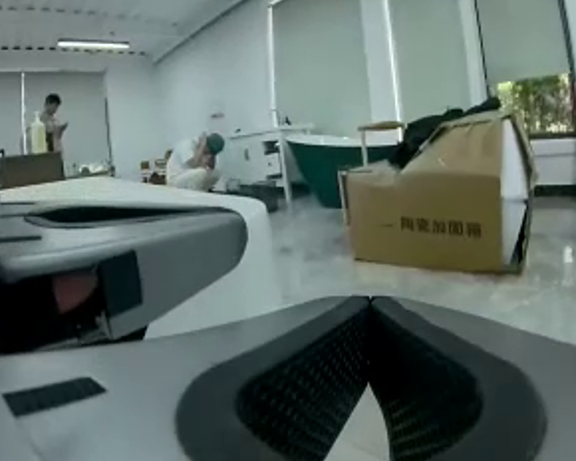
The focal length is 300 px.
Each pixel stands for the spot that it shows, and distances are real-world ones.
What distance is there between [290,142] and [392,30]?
1.517 meters

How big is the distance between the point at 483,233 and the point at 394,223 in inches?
15.74

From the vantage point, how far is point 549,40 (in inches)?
56.77

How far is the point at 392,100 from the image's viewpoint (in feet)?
8.454

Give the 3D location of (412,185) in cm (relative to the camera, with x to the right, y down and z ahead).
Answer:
(51.4, -17.4, 117.6)

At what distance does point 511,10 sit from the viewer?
1553 millimetres

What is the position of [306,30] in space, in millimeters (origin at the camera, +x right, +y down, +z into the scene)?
(119, -2347, 3087)

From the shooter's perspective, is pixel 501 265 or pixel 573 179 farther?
pixel 573 179

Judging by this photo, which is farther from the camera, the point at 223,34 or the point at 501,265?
the point at 223,34

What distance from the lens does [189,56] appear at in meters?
4.814

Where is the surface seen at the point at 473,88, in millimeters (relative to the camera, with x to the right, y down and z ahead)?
(1554, -1169, 2014)

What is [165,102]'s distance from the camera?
5.617 metres

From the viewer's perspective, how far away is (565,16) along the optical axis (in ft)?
4.077

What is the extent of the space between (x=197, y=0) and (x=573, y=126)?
5.060 m

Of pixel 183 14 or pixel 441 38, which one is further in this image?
pixel 183 14

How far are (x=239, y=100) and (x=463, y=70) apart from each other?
3101mm

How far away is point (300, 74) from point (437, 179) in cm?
286.2

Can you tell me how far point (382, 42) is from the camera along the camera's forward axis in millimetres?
2443

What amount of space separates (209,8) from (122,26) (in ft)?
5.063

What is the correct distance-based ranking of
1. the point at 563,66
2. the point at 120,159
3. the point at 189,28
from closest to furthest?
the point at 563,66 → the point at 189,28 → the point at 120,159

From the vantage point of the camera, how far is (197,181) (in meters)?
3.221

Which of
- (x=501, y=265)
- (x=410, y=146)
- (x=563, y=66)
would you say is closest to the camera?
(x=501, y=265)

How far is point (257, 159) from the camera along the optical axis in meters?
3.451
